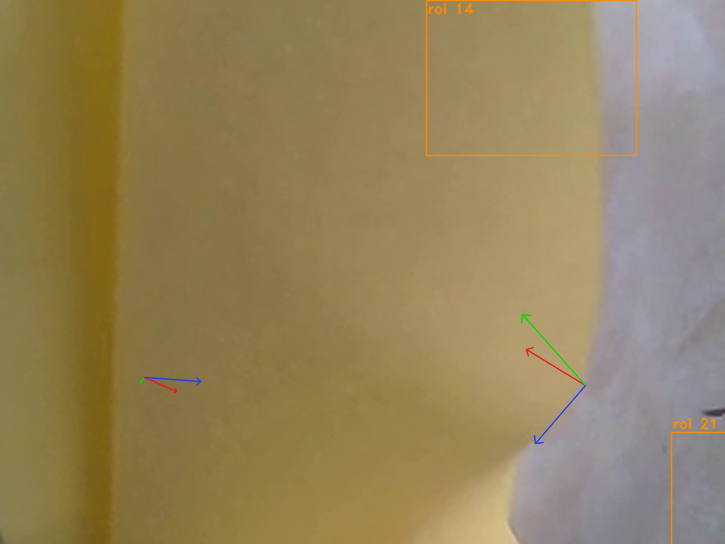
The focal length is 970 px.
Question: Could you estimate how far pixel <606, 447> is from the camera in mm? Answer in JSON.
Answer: {"answer_mm": 134}

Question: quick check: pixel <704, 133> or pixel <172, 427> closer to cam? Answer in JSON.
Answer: {"answer": "pixel <172, 427>"}

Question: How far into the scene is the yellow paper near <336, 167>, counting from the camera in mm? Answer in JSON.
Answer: {"answer_mm": 75}

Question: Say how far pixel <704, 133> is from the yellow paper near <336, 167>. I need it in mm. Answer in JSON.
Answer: {"answer_mm": 83}

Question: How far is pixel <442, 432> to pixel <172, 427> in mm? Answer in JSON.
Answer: {"answer_mm": 29}

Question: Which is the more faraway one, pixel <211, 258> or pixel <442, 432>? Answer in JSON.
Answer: {"answer": "pixel <442, 432>"}

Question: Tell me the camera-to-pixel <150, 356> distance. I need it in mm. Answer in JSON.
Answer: {"answer_mm": 69}

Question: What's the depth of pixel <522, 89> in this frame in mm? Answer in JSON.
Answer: {"answer_mm": 86}

